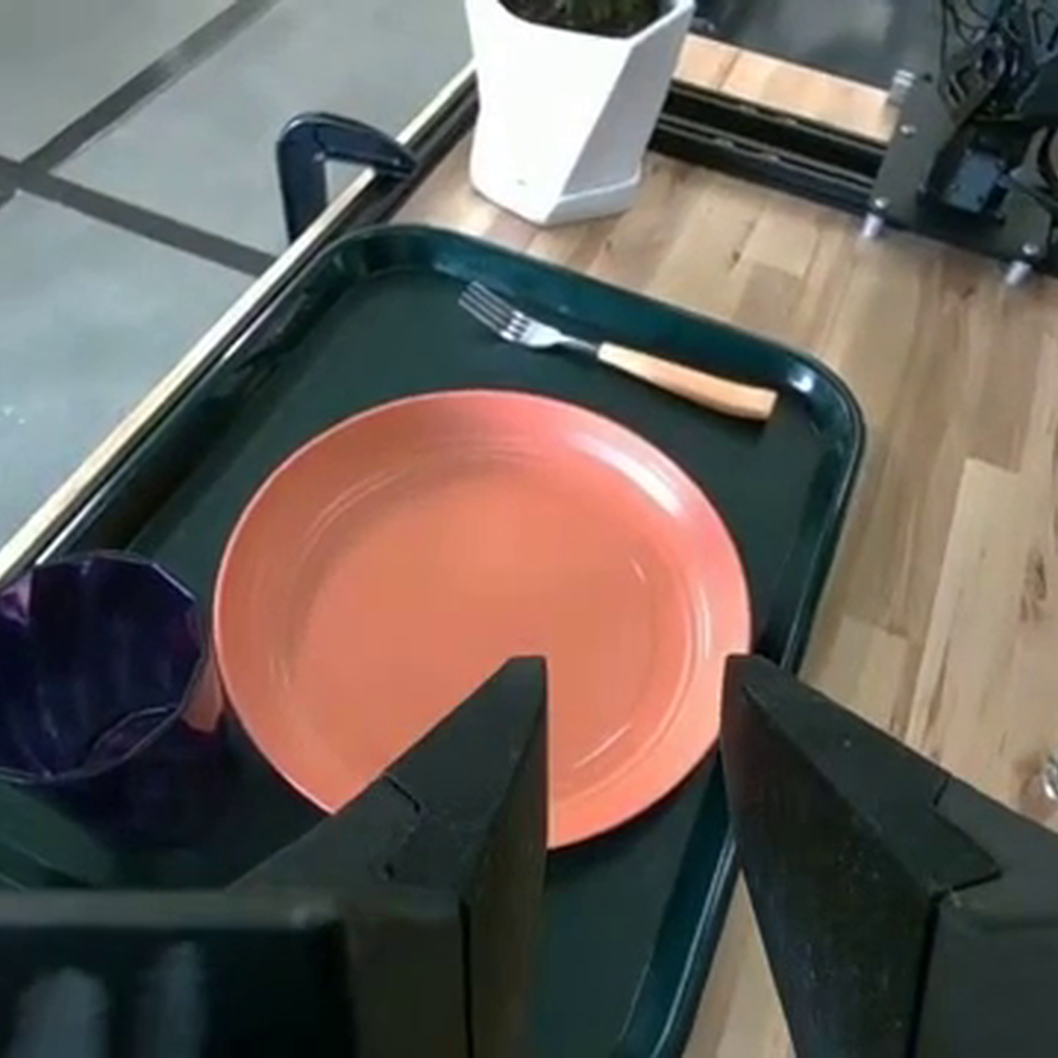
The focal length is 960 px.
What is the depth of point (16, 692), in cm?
36.1
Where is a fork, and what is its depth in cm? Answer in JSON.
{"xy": [733, 398], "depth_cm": 56.9}
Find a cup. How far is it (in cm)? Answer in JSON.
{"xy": [77, 700], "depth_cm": 39.5}
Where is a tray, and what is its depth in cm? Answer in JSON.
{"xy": [365, 339], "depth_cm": 58.8}
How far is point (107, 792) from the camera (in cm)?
33.1
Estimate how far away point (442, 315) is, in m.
0.607
